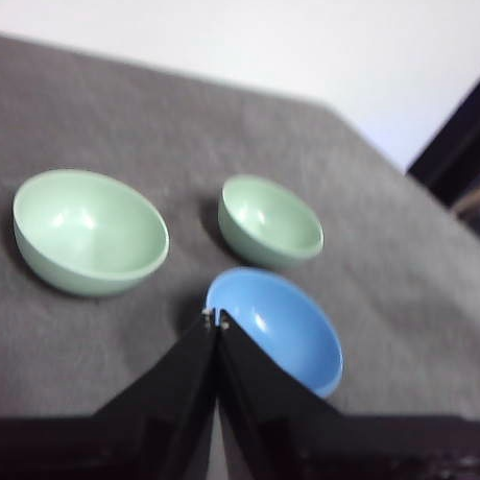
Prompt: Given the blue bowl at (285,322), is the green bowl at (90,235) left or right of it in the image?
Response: Left

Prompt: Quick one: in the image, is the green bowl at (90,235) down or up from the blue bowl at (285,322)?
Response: Up

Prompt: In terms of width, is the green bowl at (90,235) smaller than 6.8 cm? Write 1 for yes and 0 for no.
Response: 0

